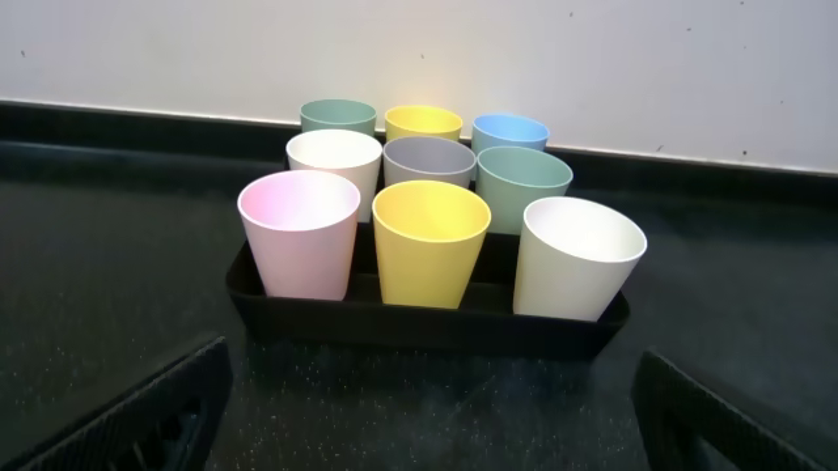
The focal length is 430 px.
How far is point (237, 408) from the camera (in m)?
0.24
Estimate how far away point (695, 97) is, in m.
0.45
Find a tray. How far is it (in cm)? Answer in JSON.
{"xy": [481, 329], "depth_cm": 26.5}
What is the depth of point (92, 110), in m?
0.46
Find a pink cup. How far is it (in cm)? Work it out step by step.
Pixel: (297, 203)
Edge pixels: (293, 296), (300, 170)
Size in pixels = sqrt((300 - 293)**2 + (296 - 170)**2) = 126 px
True size ~ 8.7 cm
Depth = focal length * true size / size in pixels = 430 * 8.7 / 126 = 29.7 cm
